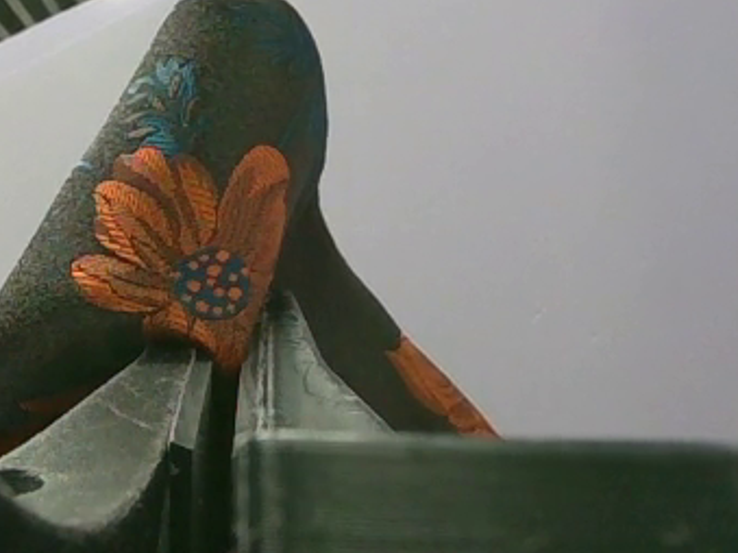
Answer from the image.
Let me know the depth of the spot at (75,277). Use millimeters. 120 millimeters
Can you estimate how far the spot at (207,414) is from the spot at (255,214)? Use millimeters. 46 millimeters
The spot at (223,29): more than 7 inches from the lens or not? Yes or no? No
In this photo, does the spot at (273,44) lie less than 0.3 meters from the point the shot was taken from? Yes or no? Yes
